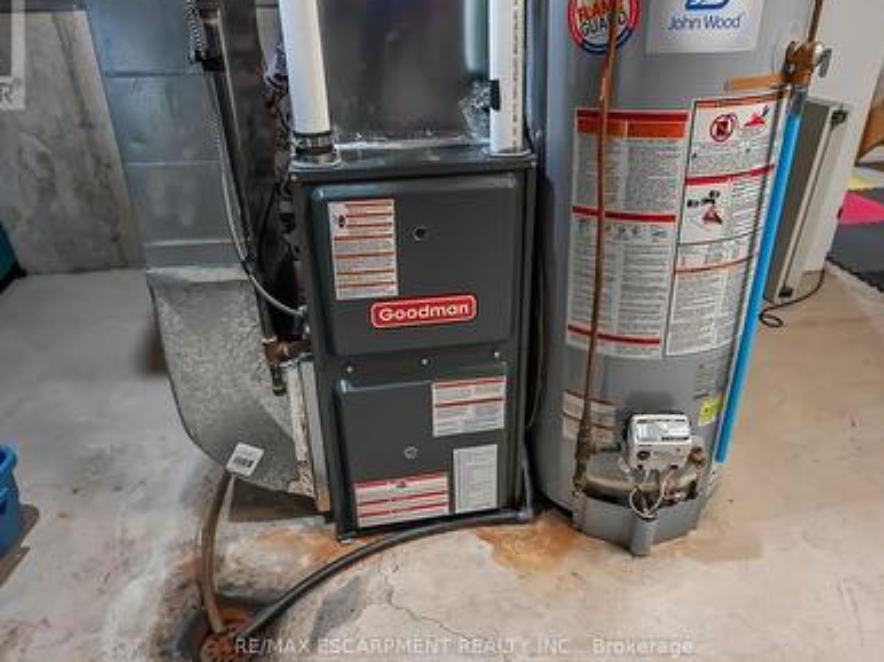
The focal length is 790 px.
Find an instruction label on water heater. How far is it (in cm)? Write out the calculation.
Pixel: (722, 218)
Endpoints: (692, 353), (745, 97)
Size in the image = √((745 − 692)² + (353 − 97)²) = 261 px
Physical size ≈ 52.0 cm
Depth = focal length × physical size ÷ size in the image = 790 × 52.0 ÷ 261 = 157.4 cm
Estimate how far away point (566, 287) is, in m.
1.708
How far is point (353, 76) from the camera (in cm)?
160.8
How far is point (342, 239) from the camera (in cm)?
156.9
